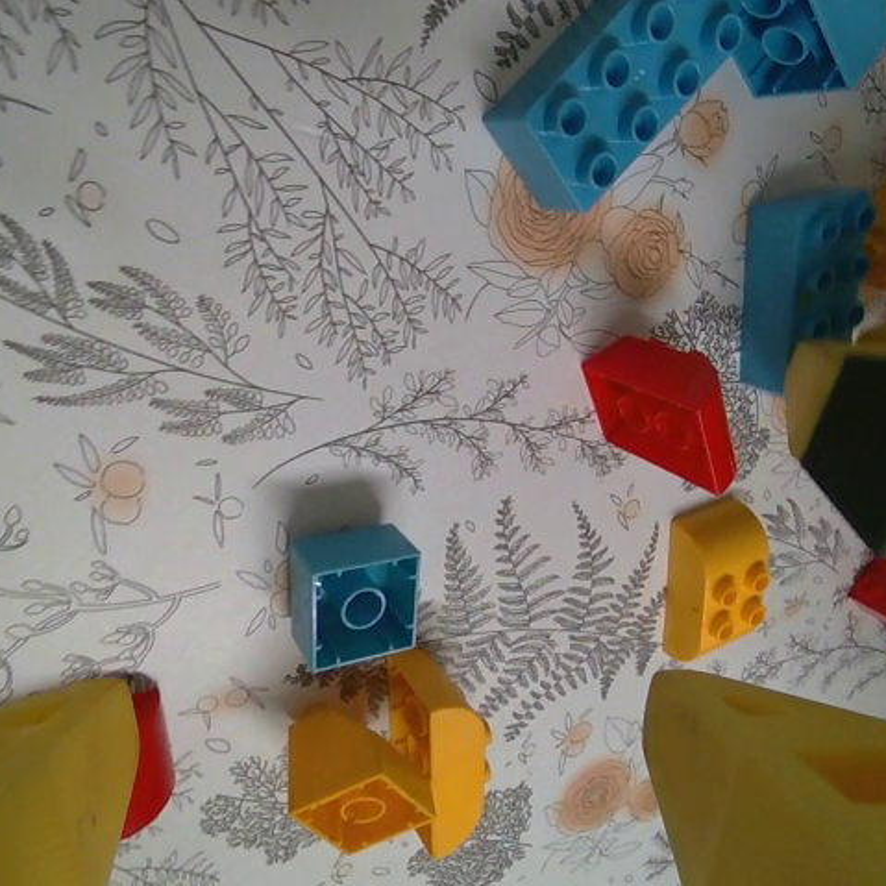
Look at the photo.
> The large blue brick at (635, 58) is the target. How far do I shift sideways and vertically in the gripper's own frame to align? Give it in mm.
right: 62 mm; up: 80 mm
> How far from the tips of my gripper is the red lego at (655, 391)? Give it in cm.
14.0 cm
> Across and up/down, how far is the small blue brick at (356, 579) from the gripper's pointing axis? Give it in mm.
left: 8 mm; down: 49 mm
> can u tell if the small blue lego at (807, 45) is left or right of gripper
right
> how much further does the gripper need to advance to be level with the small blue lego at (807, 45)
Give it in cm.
15.1 cm
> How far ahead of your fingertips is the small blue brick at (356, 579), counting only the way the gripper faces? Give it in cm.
9.3 cm
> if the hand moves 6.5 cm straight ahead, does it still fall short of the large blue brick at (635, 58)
yep
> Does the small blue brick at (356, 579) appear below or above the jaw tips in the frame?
above
